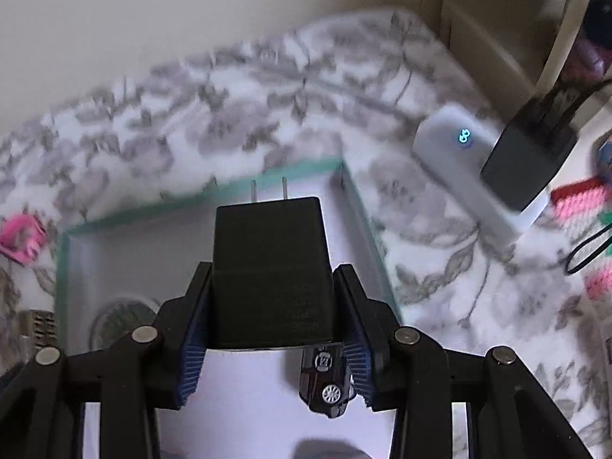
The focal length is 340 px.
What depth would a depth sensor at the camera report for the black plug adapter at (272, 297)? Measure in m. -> about 0.097 m
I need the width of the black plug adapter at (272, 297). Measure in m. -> about 0.038 m
